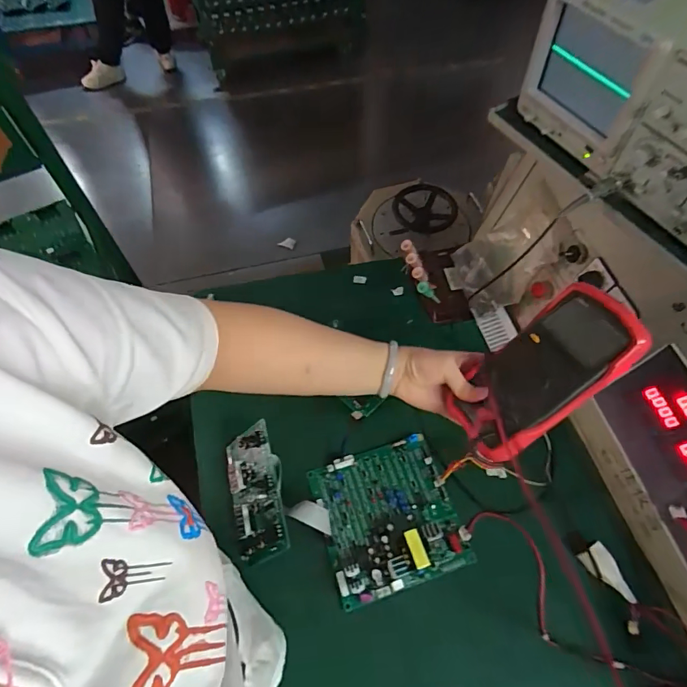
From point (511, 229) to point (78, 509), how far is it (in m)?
0.669

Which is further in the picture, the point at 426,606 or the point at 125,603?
the point at 426,606

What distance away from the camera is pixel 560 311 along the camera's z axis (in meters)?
0.448

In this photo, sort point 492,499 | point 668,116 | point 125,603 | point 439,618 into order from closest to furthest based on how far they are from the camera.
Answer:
point 125,603 → point 668,116 → point 439,618 → point 492,499

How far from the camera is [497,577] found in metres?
0.544

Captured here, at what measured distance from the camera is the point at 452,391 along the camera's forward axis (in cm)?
48.1

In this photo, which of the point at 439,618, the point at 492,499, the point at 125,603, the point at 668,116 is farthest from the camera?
the point at 492,499

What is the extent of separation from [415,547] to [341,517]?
113 millimetres

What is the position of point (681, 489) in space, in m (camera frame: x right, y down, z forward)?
(0.386, 0.166, 0.495)

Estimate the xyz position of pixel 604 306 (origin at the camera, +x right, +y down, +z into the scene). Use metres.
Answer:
(0.255, -0.037, 0.423)

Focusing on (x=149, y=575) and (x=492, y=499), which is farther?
(x=492, y=499)

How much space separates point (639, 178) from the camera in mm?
420

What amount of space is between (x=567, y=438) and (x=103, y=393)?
0.586 m

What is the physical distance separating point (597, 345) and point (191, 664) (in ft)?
1.332

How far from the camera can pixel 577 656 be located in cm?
50.2

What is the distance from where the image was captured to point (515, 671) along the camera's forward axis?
50.7cm

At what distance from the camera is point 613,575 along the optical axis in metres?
0.529

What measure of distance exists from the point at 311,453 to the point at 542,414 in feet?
1.170

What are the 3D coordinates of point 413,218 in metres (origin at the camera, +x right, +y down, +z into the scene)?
(0.175, -0.313, 1.085)

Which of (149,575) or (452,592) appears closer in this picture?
(149,575)

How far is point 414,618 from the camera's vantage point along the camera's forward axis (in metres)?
0.538

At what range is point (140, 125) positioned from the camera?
2.468 m

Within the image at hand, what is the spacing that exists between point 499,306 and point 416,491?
0.316 m
